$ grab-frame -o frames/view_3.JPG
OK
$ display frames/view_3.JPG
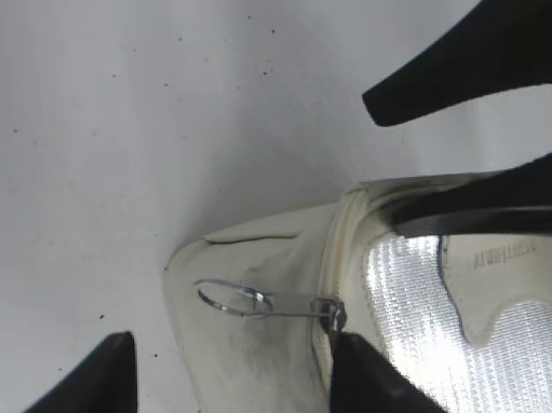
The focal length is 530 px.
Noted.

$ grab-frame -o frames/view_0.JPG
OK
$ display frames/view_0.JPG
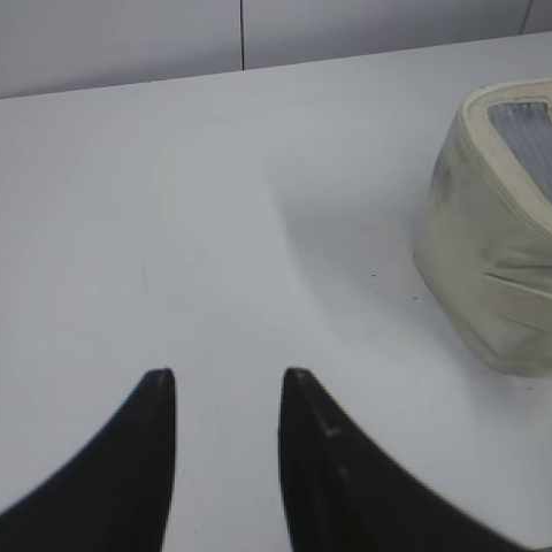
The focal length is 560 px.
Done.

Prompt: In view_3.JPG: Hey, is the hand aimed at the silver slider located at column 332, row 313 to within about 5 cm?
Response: Yes.

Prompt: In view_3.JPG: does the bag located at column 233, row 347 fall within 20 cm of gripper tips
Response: Yes.

